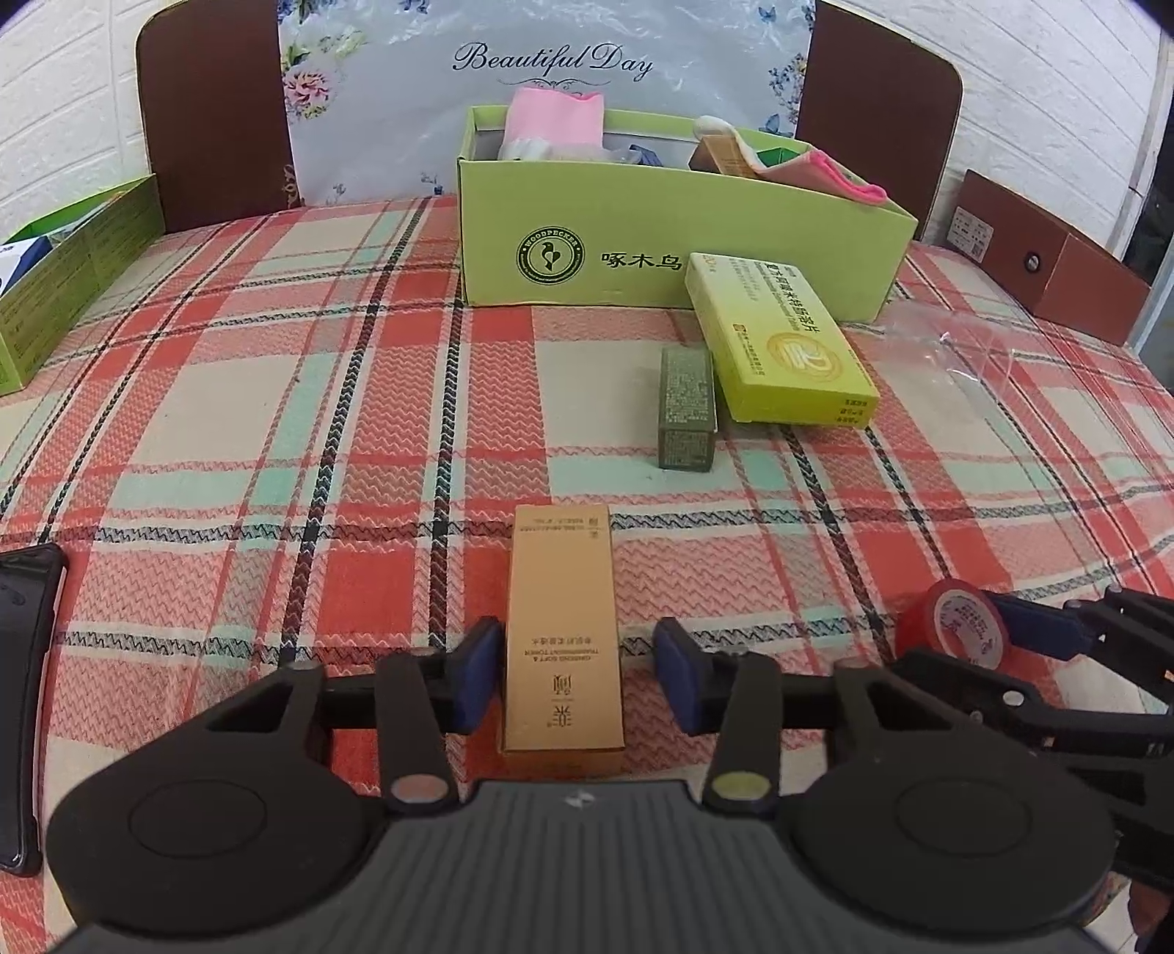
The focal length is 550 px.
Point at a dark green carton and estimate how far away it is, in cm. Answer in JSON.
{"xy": [686, 408], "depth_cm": 21.8}
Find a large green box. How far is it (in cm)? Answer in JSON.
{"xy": [660, 219], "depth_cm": 26.6}
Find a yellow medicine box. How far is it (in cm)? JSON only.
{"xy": [777, 338], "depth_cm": 23.0}
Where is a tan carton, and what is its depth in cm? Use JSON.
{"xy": [563, 630], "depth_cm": 13.8}
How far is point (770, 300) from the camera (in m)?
0.254
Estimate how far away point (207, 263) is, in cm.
34.0
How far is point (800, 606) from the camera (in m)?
0.183
